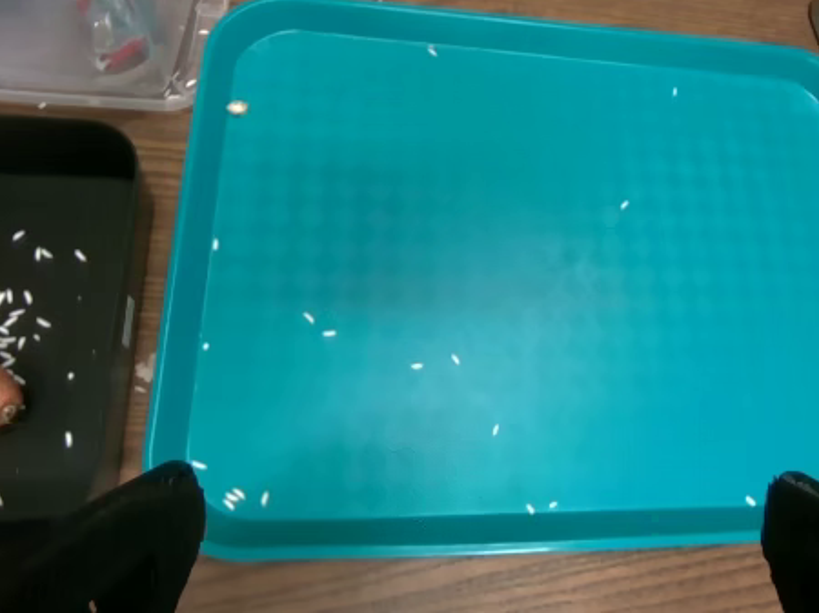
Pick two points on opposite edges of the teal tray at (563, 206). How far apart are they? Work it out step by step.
True size ~ 30.1 cm
Edges: (533, 21), (548, 548)
Apparent size = sqrt((548 - 533)**2 + (548 - 21)**2) = 527 px
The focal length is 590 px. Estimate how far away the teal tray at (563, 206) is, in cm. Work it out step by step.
Distance = focal length * true size / apparent size = 590 * 30.1 / 527 = 33.7 cm
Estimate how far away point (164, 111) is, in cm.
32.3
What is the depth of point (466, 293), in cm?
32.0
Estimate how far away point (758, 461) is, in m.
0.32
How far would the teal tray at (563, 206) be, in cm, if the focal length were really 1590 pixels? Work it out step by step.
Distance = focal length * true size / apparent size = 1590 * 30.1 / 527 = 90.8 cm
